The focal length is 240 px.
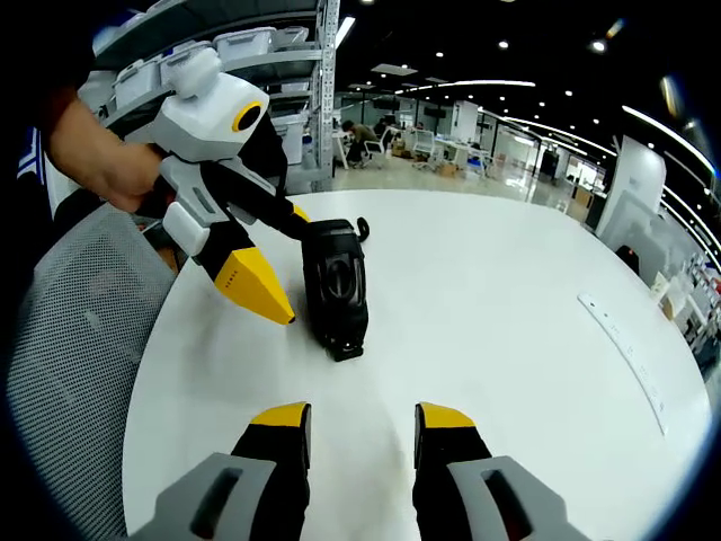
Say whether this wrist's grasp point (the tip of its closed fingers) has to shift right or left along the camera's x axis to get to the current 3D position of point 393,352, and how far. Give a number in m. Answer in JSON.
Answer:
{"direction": "right", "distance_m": 0.022}

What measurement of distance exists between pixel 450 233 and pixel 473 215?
146 millimetres

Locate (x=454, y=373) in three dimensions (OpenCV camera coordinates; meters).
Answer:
(0.076, 0.072, 0.180)

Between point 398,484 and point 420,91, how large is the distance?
659.0cm

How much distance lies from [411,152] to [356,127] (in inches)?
50.55

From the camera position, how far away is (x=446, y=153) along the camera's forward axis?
372.6 cm

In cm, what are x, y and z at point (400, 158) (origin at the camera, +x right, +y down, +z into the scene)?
(74.4, -257.9, 423.0)

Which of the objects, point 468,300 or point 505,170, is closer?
point 468,300

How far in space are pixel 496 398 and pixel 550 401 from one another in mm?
64

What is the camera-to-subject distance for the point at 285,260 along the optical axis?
0.982 feet

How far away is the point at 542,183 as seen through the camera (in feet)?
13.036

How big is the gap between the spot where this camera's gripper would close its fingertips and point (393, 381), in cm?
5.4

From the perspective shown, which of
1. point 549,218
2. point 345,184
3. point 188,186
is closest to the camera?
point 188,186

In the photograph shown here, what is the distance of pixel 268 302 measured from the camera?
0.381 feet

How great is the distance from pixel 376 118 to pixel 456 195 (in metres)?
5.411

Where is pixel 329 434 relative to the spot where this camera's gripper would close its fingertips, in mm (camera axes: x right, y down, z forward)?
(-27, 38, 14)

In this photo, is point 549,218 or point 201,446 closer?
point 201,446

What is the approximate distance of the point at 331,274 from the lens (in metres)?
0.168

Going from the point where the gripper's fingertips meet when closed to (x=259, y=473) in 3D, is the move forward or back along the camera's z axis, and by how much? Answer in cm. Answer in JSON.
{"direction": "back", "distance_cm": 7.7}

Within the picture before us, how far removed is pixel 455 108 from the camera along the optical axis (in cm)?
423.5

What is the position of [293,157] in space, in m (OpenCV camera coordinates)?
(-0.325, -0.608, 0.962)

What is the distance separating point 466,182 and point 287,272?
164.13 inches

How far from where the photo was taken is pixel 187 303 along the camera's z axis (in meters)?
0.228

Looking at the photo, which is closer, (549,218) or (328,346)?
(328,346)

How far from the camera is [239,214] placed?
19.5cm

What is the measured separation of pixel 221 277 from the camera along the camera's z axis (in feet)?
0.354

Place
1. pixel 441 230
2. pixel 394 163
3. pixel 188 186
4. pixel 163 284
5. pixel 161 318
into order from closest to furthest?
pixel 188 186
pixel 161 318
pixel 163 284
pixel 441 230
pixel 394 163
